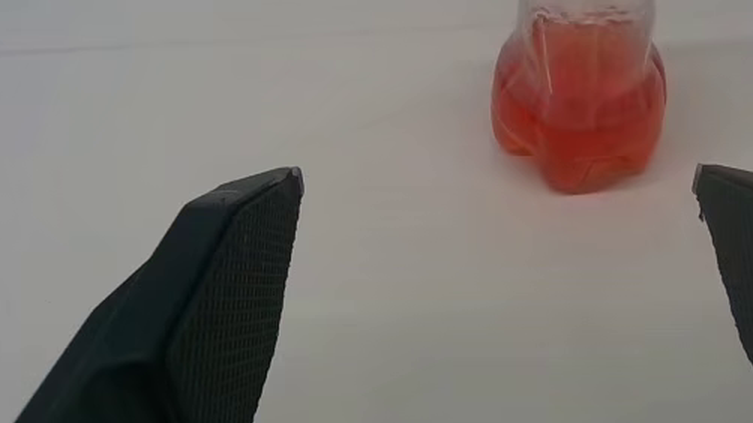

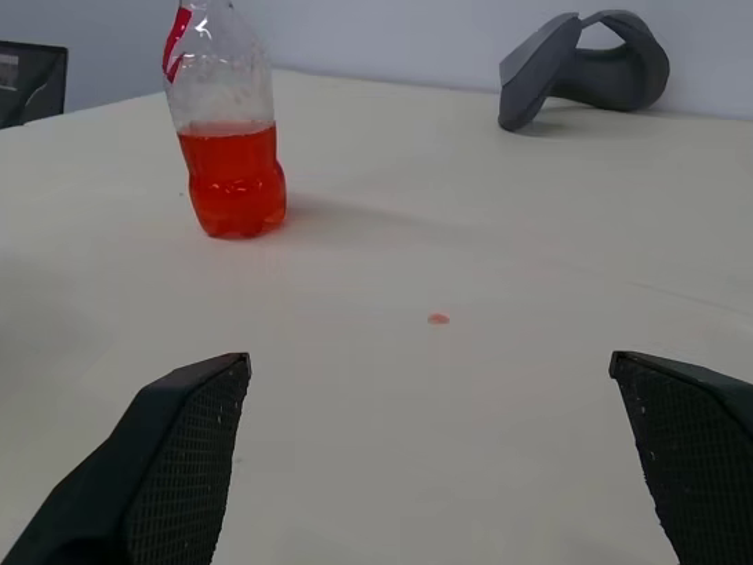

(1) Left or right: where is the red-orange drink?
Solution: left
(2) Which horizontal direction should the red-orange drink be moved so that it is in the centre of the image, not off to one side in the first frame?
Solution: left
